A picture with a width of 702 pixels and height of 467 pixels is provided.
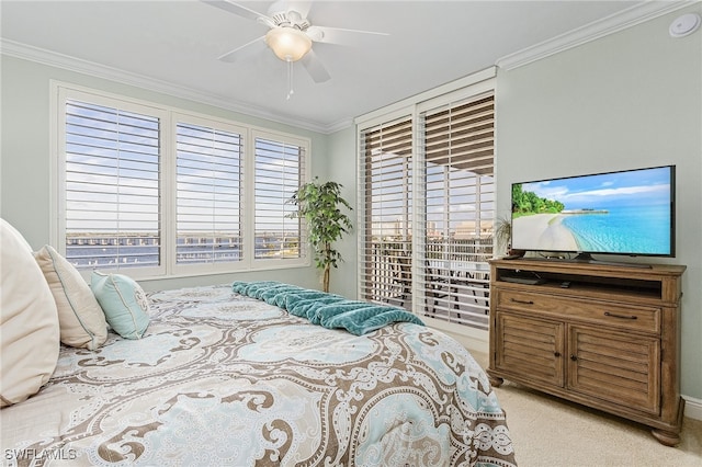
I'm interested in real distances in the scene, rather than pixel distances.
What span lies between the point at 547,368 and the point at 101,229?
155 inches

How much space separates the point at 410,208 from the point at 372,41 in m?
1.85

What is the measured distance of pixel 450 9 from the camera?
236cm

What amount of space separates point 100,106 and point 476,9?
3.35 m

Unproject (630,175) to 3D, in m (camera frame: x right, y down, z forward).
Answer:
(1.78, -0.37, 2.20)

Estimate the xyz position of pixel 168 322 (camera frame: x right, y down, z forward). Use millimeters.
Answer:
(-890, 436, 1688)

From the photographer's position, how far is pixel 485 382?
141 cm

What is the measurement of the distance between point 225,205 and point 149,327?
8.59ft

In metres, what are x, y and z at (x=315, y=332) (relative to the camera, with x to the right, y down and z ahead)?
(-0.15, 0.43, 1.49)

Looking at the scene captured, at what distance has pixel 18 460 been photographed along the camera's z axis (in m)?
0.67

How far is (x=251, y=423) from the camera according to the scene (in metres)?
0.88

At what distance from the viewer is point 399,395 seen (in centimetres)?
114

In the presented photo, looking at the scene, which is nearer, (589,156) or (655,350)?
(655,350)

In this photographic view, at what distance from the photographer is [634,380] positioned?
205 cm

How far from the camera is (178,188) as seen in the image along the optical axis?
370 centimetres

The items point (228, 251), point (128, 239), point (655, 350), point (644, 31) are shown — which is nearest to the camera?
point (655, 350)

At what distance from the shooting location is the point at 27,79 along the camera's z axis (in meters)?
2.89

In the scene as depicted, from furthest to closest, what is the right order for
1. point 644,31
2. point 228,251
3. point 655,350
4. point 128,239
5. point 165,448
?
point 228,251 > point 128,239 > point 644,31 > point 655,350 > point 165,448

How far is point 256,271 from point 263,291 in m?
2.14

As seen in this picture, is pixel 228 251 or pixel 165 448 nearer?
pixel 165 448

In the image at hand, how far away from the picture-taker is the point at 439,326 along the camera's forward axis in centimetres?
372

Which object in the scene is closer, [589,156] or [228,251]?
[589,156]

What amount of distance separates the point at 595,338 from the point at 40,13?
14.2 ft
